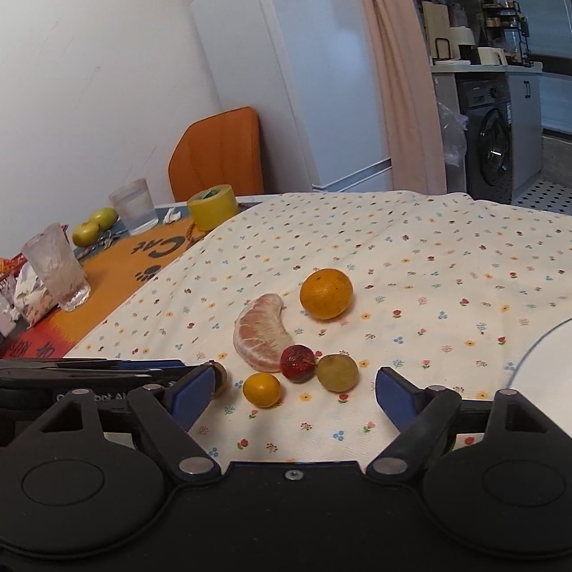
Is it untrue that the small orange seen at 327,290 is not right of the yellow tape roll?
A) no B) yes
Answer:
B)
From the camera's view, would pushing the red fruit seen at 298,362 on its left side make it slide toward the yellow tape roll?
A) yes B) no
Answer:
B)
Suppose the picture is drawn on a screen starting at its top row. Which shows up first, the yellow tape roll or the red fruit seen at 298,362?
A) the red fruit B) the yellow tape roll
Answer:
B)
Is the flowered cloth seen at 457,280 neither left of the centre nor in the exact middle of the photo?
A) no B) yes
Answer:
B)
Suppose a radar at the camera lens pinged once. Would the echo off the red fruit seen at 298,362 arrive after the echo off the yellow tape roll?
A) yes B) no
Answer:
B)
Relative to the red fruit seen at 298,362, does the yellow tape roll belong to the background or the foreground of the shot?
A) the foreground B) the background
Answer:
B)
